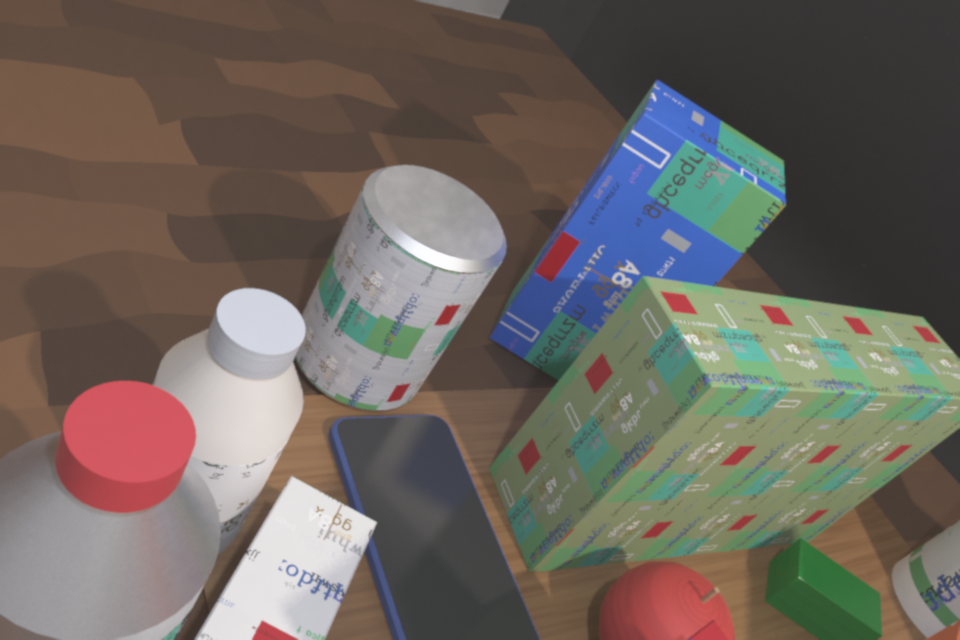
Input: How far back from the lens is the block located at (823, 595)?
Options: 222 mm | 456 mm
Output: 456 mm
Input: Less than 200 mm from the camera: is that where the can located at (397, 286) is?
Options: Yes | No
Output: No
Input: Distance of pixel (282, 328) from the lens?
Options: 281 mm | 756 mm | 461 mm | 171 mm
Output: 281 mm
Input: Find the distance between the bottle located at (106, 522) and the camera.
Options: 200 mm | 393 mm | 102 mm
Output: 200 mm
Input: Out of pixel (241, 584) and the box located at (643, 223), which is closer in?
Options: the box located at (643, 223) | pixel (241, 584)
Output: pixel (241, 584)
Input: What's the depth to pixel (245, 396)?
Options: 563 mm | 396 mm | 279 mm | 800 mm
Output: 279 mm
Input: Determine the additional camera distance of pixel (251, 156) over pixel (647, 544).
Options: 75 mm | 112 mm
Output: 112 mm
